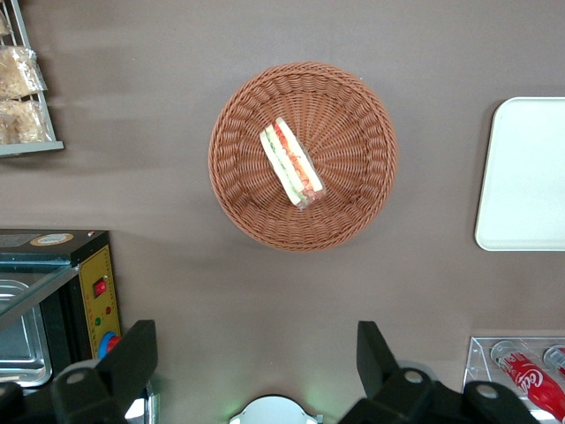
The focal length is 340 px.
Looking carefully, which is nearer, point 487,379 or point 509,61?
point 509,61

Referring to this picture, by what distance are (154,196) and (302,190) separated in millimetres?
291

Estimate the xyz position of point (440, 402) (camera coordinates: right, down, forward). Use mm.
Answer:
(46, 54, 99)

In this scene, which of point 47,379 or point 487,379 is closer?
point 47,379

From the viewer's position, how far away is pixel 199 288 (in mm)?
657

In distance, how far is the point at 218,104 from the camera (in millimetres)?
565

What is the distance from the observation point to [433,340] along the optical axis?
684mm

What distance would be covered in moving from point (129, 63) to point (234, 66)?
0.557 ft

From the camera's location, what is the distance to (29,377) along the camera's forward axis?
553 mm

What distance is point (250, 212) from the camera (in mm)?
584

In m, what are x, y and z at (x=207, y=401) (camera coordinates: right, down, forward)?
(-0.167, 0.395, 0.728)

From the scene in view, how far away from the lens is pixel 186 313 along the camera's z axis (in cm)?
67.2

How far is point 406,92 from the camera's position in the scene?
557 mm

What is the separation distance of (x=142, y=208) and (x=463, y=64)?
0.592 meters

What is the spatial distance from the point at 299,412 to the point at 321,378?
0.079m

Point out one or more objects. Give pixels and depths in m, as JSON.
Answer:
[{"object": "sandwich", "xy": [291, 163], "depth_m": 0.493}, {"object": "cream-white tray", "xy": [531, 177], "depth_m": 0.590}, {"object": "round reddish-brown wicker basket", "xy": [238, 190], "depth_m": 0.579}]

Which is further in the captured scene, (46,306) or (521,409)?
(46,306)

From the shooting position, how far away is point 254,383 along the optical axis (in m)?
0.716
